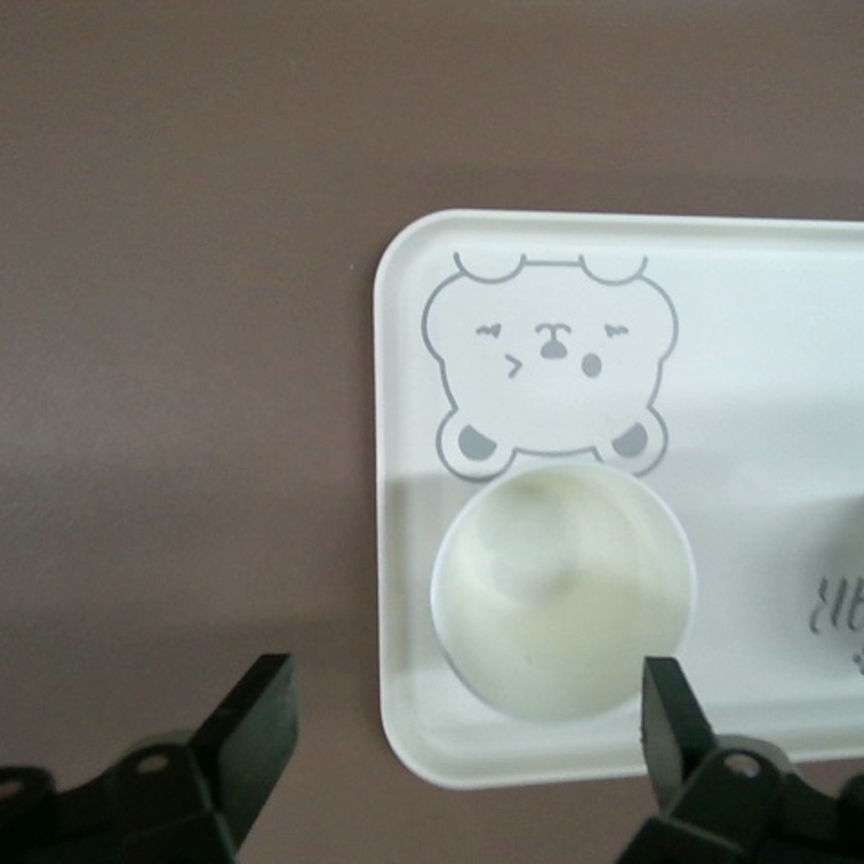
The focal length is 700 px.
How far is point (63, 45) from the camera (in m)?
0.257
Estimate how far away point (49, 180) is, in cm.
25.7
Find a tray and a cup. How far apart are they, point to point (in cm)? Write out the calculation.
Tray: pixel (803, 378), depth ≈ 29.1 cm
Cup: pixel (564, 567), depth ≈ 27.6 cm
Offset in the image plane ≈ 12.7 cm
Depth offset = 29.1 - 27.6 = 1.5 cm
Total distance = sqrt(offset in the image plane^2 + depth offset^2) = sqrt(12.7^2 + 1.5^2) = 12.8 cm
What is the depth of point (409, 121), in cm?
27.2
